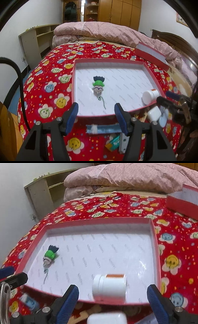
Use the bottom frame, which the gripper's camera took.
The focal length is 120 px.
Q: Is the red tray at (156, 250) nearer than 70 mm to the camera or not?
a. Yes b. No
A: b
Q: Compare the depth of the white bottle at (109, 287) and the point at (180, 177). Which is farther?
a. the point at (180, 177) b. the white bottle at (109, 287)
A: a
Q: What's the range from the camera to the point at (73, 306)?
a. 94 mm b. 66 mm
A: a
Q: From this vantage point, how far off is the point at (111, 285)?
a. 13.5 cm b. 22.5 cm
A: a
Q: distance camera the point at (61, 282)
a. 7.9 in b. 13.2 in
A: a
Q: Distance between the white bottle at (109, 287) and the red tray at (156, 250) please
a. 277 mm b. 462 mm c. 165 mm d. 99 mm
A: d
